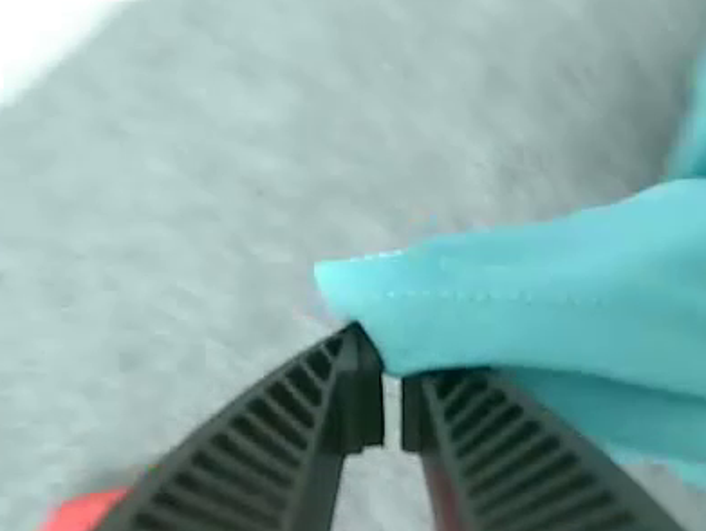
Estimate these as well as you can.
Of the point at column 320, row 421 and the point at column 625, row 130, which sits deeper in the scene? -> the point at column 625, row 130
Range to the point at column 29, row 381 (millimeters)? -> 448 mm
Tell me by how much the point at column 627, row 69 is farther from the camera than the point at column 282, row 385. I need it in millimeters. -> 234 mm
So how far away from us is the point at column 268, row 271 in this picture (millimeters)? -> 404 mm
